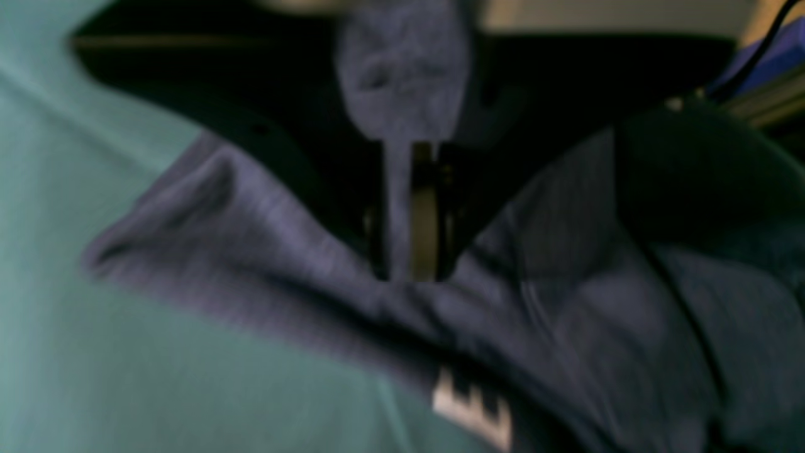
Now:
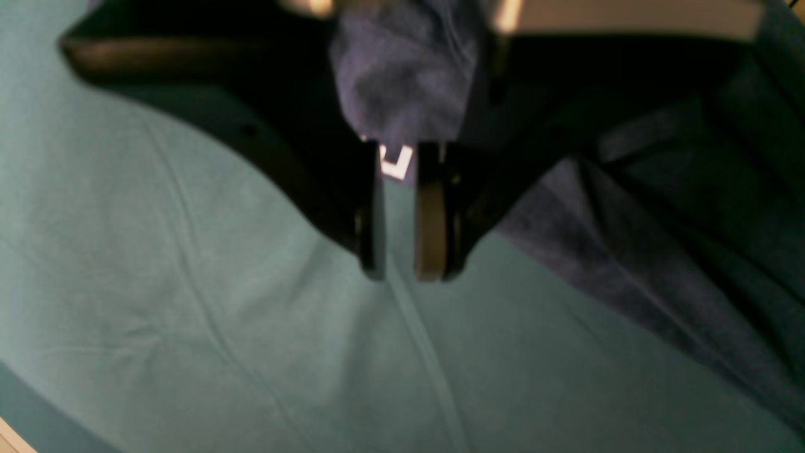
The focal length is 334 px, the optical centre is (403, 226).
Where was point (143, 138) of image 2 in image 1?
[131, 397]
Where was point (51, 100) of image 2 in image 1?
[32, 339]
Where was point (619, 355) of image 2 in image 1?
out of view
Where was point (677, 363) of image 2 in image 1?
out of view
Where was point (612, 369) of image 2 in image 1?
out of view
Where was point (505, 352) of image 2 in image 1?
out of view
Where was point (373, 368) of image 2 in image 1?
out of view
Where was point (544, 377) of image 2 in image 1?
out of view
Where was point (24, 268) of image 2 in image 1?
out of view
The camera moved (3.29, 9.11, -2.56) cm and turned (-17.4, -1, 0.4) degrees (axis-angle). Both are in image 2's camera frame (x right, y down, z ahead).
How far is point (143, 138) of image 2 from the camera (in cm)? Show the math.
Match in image 1: (131, 397)
Lens distortion: small
Without the rotation = (131, 397) rotated by (17.4, 1, -0.4) degrees = (167, 283)
Parallax in y = 283 - 138 = 145 px
Pixels from centre = 283 - 226 = 57 px
Depth = (focal length * move down - pixels from centre * move ahead) / parallax = (334 * 9.11 - 57 * (-2.56)) / 145 = (3042.74 - (-145.92)) / 145 = 3188.66 / 145 = 22.0 cm
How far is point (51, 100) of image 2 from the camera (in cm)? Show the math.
Match in image 1: (32, 339)
Lens distortion: small
Without the rotation = (32, 339) rotated by (17.4, 1, -0.4) degrees = (64, 235)
Parallax in y = 235 - 100 = 135 px
Pixels from centre = 235 - 226 = 9 px
Depth = (focal length * move down - pixels from centre * move ahead) / parallax = (334 * 9.11 - 9 * (-2.56)) / 135 = (3042.74 - (-23.04)) / 135 = 3065.78 / 135 = 22.7 cm
